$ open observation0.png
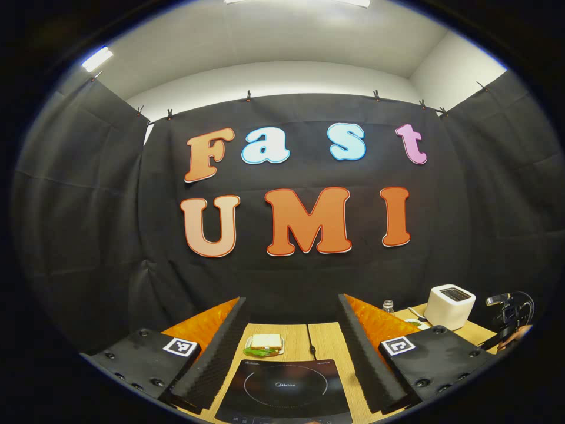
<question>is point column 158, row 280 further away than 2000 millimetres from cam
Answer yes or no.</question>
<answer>No.</answer>
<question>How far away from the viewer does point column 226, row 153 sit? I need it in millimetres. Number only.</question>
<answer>918</answer>
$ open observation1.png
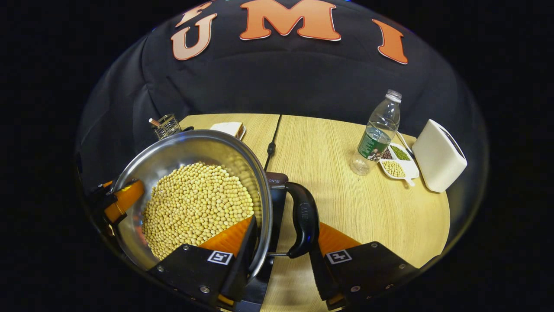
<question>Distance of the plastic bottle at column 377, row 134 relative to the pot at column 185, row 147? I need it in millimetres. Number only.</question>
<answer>354</answer>
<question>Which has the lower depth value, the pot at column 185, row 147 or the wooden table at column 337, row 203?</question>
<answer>pot</answer>
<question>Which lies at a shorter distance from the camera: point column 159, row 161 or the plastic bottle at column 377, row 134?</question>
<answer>point column 159, row 161</answer>
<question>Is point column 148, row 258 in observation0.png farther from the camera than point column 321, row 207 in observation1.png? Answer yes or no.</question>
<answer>Yes.</answer>
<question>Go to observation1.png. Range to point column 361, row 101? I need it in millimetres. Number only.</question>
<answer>448</answer>
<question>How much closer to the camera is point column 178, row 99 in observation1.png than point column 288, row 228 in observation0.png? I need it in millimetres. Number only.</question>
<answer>318</answer>
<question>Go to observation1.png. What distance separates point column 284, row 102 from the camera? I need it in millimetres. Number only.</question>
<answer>541</answer>
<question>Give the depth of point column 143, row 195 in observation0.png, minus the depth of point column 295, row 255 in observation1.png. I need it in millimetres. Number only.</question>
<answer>768</answer>
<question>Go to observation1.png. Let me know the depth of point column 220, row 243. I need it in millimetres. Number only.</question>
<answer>81</answer>
